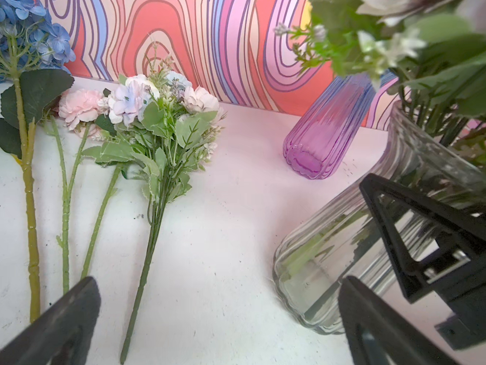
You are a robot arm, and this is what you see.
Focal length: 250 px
Prompt: Looking at this image, which object is closer to the gripper's fingertips: the purple-blue vase at pixel (318, 140) or the rose at pixel (200, 101)?
Response: the rose

Prompt: Which way should someone move the pink bloom at pixel (82, 104) so it appears centred left-to-right in the photo, with the camera unchanged?
Response: right

